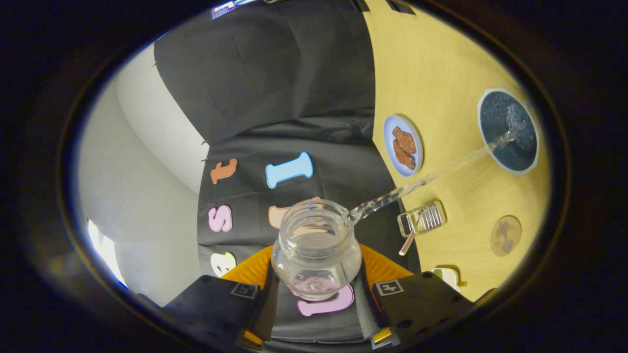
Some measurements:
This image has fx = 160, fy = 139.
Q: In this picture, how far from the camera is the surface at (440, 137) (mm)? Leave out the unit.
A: 271
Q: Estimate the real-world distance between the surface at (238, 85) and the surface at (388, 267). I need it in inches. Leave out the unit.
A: 58
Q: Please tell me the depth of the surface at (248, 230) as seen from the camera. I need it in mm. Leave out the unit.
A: 823
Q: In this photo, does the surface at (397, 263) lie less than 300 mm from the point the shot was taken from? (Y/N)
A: N
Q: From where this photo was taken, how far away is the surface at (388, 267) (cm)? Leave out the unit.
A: 9
